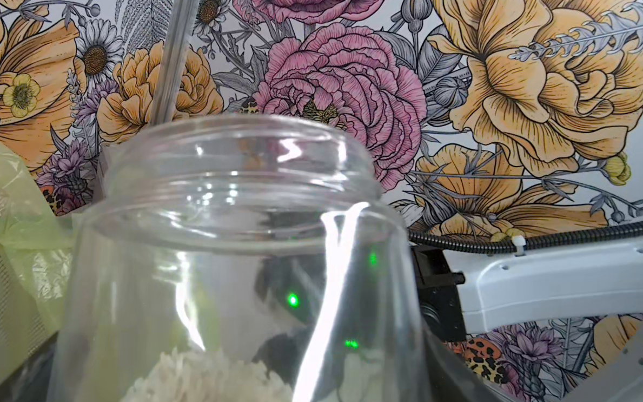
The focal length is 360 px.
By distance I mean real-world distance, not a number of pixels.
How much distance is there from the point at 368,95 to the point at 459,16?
189 mm

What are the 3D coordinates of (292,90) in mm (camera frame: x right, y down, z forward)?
(-63, -218, 741)

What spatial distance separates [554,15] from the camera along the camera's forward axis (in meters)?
0.616

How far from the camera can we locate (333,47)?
69.7 centimetres

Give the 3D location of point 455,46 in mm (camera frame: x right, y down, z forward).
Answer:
(222, -252, 655)

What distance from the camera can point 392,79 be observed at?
0.693 metres

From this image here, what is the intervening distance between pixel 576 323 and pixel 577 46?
1.439 feet

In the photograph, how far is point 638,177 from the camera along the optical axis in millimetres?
669

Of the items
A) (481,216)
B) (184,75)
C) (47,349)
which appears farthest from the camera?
(184,75)

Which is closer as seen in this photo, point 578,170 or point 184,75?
point 578,170

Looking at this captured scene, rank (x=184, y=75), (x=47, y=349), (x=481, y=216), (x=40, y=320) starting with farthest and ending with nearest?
1. (x=184, y=75)
2. (x=481, y=216)
3. (x=40, y=320)
4. (x=47, y=349)

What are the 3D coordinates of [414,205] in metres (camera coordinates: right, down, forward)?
(0.168, 0.001, 0.760)

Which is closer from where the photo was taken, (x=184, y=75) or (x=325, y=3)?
(x=325, y=3)

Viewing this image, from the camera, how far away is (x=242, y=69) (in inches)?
29.61

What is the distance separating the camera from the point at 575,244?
1.267ft

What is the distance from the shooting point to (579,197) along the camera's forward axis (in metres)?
0.696

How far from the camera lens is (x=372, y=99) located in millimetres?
713

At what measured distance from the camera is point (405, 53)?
0.674m

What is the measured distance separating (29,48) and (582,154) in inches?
34.30

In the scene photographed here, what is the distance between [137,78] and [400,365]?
778 millimetres

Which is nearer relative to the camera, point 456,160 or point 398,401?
point 398,401

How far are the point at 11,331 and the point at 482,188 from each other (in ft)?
2.331

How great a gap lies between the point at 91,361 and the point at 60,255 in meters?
0.262
